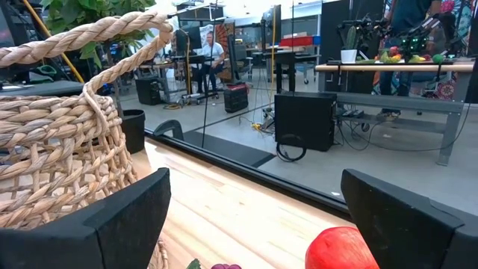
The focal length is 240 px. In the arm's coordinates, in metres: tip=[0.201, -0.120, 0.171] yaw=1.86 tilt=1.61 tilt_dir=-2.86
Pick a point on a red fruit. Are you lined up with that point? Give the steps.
Red fruit: pixel (337, 250)
Spot straight below the gripper: below the image
Gap right in the image ≈ 0.074 m
Gap up in the image ≈ 0.080 m
Image right, in the arm's axes = (cos(yaw), sin(yaw)) = (cos(1.86), sin(1.86)) = (-0.285, 0.958)
Image up, in the arm's axes = (-sin(yaw), cos(yaw)) = (-0.958, -0.285)
Move = gap right · image right + gap up · image up = 0.074 · (-0.285, 0.958) + 0.080 · (-0.958, -0.285) = (-0.098, 0.048) m
Goal = tip + move = (0.201, -0.120) + (-0.098, 0.048) = (0.103, -0.072) m
Length of the move = √((-0.098)² + 0.048²) = 0.109 m
Lined up (within 0.02 m)? 0.109 ≥ 0.02, so no
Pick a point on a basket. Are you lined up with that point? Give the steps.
Basket: pixel (67, 164)
Spot straight below the gripper: below the image
Gap right in the image ≈ -0.152 m
Gap up in the image ≈ 0.082 m
Image right, in the arm's axes = (cos(yaw), sin(yaw)) = (cos(1.86), sin(1.86)) = (-0.285, 0.958)
Image up, in the arm's axes = (-sin(yaw), cos(yaw)) = (-0.958, -0.285)
Move = gap right · image right + gap up · image up = -0.152 · (-0.285, 0.958) + 0.082 · (-0.958, -0.285) = (-0.035, -0.169) m
Goal = tip + move = (0.201, -0.120) + (-0.035, -0.169) = (0.166, -0.289) m
Length of the move = √((-0.035)² + (-0.169)²) = 0.173 m
Lined up (within 0.02 m)? 0.173 ≥ 0.02, so no
